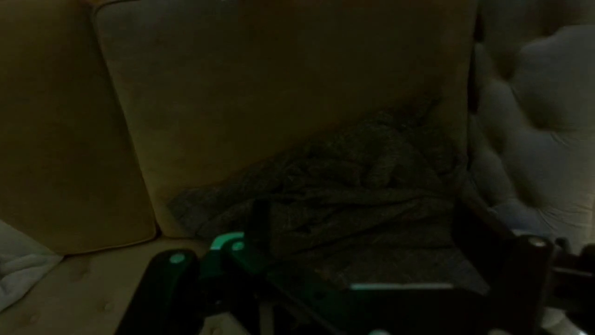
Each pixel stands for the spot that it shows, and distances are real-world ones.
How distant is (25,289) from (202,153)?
0.517 m

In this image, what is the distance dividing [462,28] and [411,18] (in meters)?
0.124

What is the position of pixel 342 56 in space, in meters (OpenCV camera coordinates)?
(0.092, -0.239, 0.722)

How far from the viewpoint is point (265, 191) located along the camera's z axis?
2.551 feet

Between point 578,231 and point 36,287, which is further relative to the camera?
point 36,287

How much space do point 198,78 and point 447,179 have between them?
1.939ft

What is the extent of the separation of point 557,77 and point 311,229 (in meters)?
0.531

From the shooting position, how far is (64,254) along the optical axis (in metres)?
0.842

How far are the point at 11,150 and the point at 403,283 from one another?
0.862 metres

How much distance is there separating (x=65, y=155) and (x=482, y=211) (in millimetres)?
839

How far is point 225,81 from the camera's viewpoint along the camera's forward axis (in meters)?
0.723

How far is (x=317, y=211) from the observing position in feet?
2.409

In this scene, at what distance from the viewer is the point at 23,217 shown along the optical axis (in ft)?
2.510

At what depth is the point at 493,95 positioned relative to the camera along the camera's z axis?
74.2 cm

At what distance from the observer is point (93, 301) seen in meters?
0.773

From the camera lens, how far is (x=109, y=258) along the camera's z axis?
0.857m

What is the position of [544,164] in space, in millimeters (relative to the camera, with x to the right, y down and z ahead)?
(461, -9, 643)

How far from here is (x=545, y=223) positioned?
0.674 m

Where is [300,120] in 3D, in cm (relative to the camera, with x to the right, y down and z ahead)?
(0.2, -10.9, 76.2)
